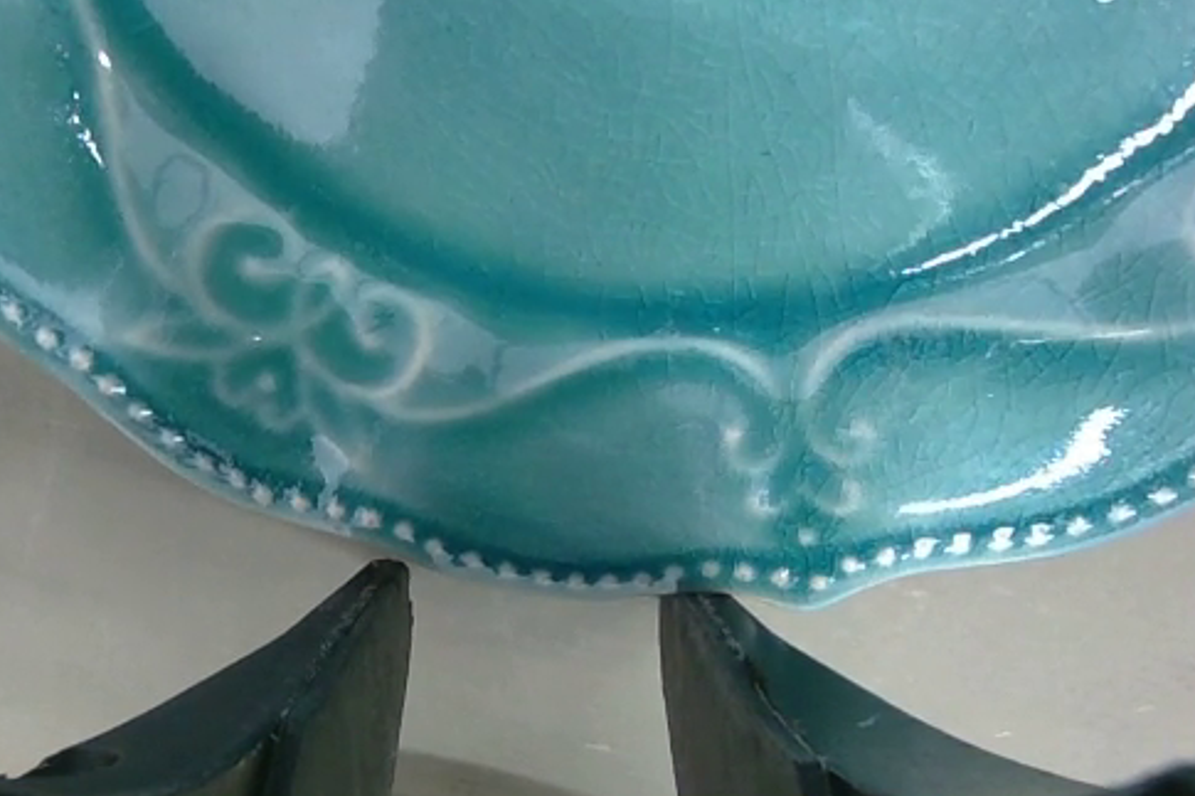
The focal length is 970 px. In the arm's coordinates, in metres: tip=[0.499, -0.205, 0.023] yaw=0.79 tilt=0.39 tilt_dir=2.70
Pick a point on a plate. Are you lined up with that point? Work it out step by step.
Plate: at (794, 235)
Where the gripper would land: (531, 583)
Error right in the image: about 0.032 m
Error up in the image: about 0.057 m
Image right, in the arm's axes = (cos(yaw), sin(yaw)) = (cos(0.79), sin(0.79)) = (0.704, 0.710)
Image up, in the arm's axes = (-sin(yaw), cos(yaw)) = (-0.710, 0.704)
Move = error right * image right + error up * image up = 0.032 * (0.704, 0.710) + 0.057 * (-0.710, 0.704) = (-0.018, 0.063) m
New position = tip + move = (0.499, -0.205) + (-0.018, 0.063) = (0.481, -0.142) m
Distance to move = sqrt((-0.018)^2 + 0.063^2) = 0.066 m
Lined up (within 0.02 m)? 0.066 >= 0.02, so no
